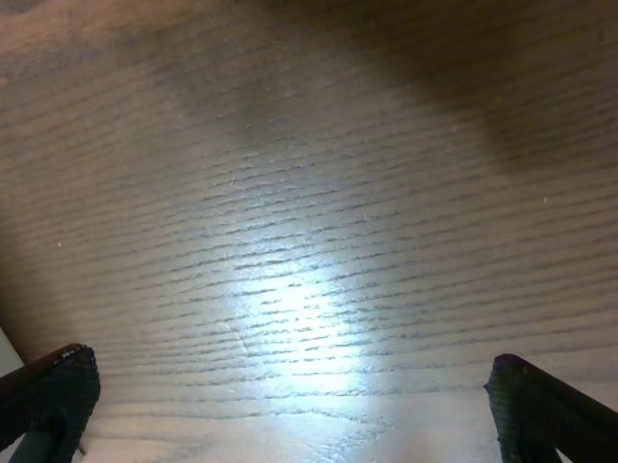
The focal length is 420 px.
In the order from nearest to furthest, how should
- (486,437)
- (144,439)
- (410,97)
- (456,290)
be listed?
1. (410,97)
2. (456,290)
3. (486,437)
4. (144,439)

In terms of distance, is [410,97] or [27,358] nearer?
[410,97]

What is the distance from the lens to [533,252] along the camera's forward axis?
0.500 feet

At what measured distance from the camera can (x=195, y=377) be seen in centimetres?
19.0

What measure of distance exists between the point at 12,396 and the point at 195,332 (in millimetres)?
114

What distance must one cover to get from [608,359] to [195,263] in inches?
6.49

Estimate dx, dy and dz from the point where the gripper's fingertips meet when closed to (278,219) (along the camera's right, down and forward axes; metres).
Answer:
(-0.007, -0.039, 0.064)

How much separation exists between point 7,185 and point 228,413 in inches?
5.51

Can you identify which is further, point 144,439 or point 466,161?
point 144,439

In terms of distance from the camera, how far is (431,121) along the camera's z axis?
5.55 inches

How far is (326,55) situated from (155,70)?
2.38 inches

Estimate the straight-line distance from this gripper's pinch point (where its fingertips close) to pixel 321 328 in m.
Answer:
0.080

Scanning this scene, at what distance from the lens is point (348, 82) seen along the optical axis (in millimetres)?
140

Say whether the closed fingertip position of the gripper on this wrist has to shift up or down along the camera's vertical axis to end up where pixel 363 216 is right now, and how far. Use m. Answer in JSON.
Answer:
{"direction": "up", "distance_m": 0.040}

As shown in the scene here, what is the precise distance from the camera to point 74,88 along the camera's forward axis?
150 mm

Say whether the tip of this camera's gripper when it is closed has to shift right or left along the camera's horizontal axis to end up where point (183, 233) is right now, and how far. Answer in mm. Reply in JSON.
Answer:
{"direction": "left", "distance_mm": 46}

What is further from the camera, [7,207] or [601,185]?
[7,207]

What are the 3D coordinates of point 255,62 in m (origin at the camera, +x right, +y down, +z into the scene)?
(-0.018, -0.057, 0.140)

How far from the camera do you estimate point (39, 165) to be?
16.2 cm

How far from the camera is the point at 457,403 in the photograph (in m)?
0.178

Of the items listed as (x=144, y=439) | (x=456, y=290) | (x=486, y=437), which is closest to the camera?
(x=456, y=290)

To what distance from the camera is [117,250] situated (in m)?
0.172

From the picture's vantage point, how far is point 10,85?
152 mm

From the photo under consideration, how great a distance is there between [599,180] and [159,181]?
0.155 metres

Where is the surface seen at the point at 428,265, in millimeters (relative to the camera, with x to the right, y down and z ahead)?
(44, 13, 159)

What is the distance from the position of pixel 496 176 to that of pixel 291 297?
88 millimetres

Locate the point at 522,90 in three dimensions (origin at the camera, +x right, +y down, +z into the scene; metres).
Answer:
(0.068, -0.045, 0.135)
